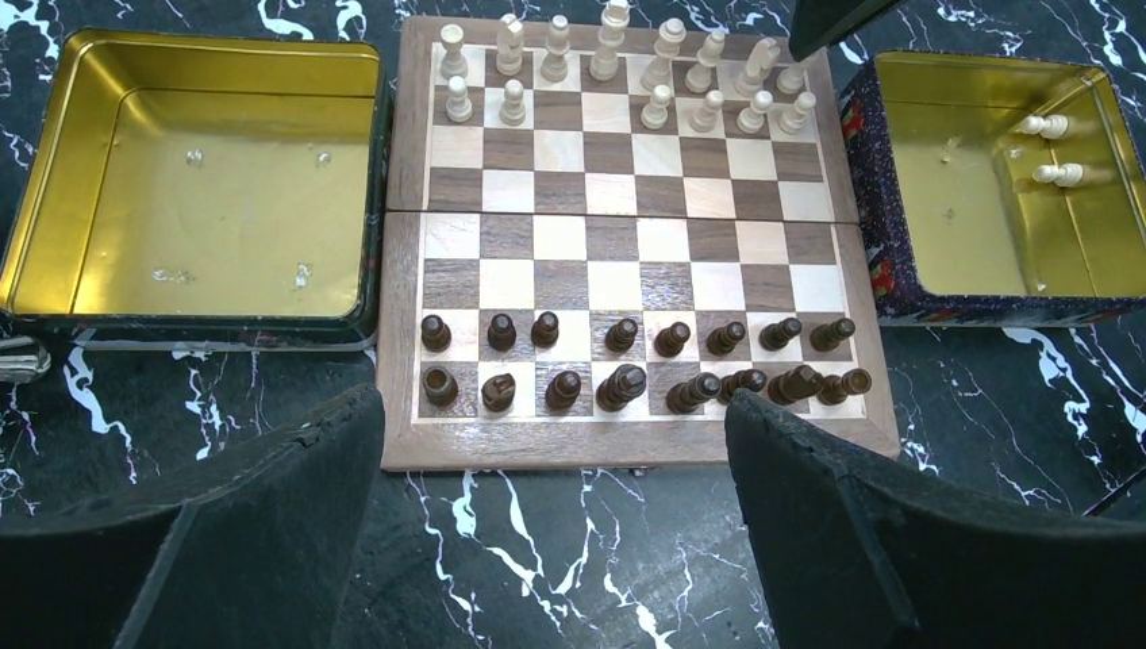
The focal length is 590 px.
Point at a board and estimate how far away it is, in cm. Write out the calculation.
Pixel: (587, 217)
Opposite edges: (383, 244), (859, 237)
Apparent span = sqrt((859 - 383)^2 + (244 - 237)^2) = 476 px
True span: about 28.5 cm
Depth = focal length * true span / apparent span = 590 * 28.5 / 476 = 35.3 cm
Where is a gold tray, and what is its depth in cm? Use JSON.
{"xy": [192, 215], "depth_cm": 34.3}
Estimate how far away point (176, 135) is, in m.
0.36
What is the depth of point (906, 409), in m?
0.36
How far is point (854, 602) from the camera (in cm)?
8.4
